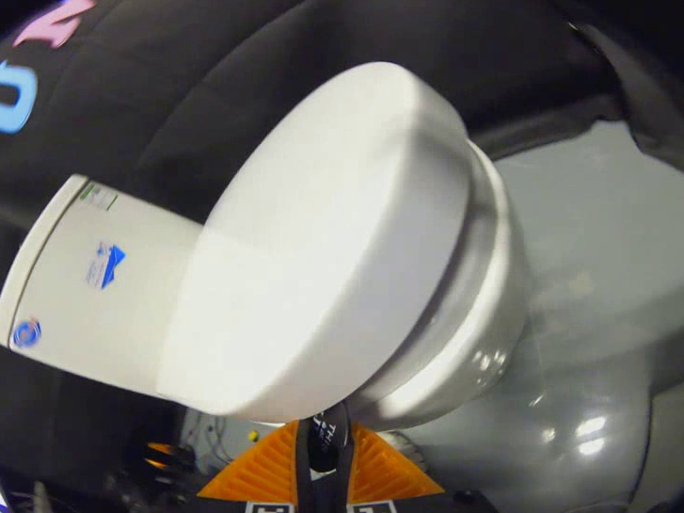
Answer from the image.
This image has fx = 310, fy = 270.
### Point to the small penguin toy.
I can't see the small penguin toy here.

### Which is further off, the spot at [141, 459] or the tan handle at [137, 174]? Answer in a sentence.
I can't answer that: there isn't a tan handle in the photo.

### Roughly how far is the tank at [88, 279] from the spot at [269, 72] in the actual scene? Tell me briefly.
Roughly 20.7 inches in a straight line.

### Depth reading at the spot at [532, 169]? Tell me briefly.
About 17.3 inches.

